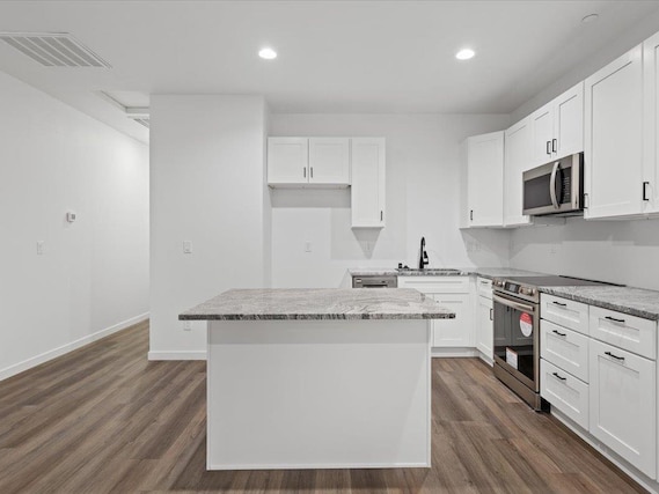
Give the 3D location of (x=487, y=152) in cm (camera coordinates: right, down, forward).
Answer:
(168, -101, 410)

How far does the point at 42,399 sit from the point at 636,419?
397 centimetres

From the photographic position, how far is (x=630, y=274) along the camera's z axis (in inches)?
105

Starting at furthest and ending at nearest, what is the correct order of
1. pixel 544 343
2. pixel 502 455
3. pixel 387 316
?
pixel 544 343
pixel 502 455
pixel 387 316

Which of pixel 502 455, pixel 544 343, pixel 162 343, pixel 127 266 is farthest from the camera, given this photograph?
pixel 127 266

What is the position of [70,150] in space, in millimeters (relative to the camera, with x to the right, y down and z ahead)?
(-2906, -1078, 4487)

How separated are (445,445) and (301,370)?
1.04 meters

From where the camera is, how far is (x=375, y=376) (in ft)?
6.80

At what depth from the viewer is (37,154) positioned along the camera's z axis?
4.00 metres

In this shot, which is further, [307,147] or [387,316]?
[307,147]

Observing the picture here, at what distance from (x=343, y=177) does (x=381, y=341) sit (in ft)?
8.31

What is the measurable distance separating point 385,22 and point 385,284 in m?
2.38

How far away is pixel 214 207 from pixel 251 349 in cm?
232

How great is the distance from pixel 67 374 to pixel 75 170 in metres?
2.29

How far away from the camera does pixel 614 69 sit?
7.71 feet

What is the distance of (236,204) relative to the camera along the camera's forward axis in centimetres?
405

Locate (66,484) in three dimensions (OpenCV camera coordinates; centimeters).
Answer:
(-135, 122, 205)

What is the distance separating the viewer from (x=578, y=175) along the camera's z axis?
2.66 m

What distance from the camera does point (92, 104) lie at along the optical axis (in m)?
4.42

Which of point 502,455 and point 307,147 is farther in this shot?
point 307,147

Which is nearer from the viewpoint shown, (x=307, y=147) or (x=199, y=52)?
(x=199, y=52)

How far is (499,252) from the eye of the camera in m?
4.58

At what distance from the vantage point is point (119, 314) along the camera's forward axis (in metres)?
5.42
